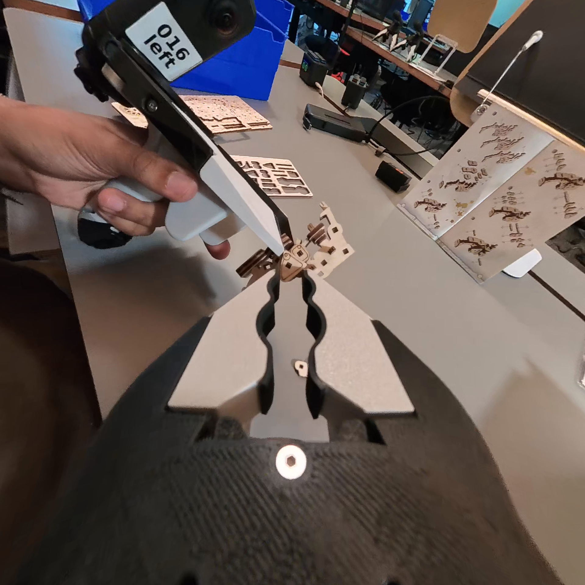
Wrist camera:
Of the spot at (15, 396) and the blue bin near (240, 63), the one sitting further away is the blue bin near (240, 63).
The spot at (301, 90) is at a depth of 61.5 cm.
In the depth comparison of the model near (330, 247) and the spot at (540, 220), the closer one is the model near (330, 247).
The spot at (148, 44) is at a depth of 16.0 cm.
